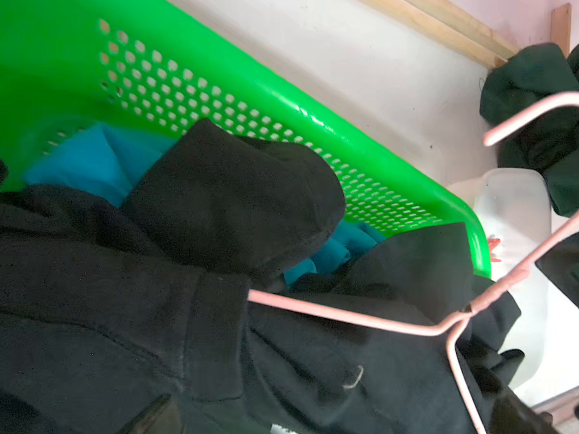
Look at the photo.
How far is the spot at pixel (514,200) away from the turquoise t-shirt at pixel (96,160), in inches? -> Just about 17.7 inches.
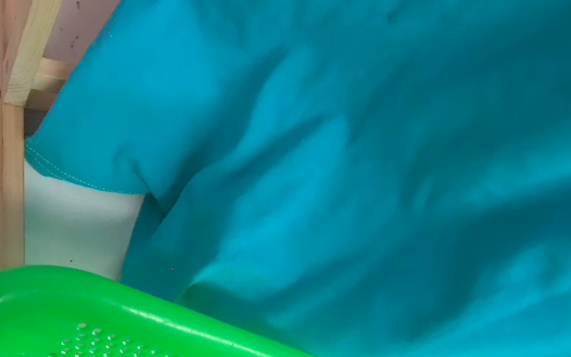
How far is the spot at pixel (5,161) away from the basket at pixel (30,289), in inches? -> Just about 4.5 inches.
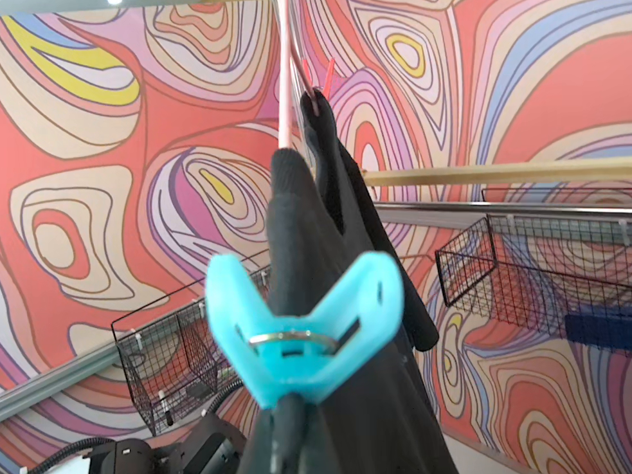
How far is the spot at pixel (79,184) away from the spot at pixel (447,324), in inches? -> Just about 30.0 inches.
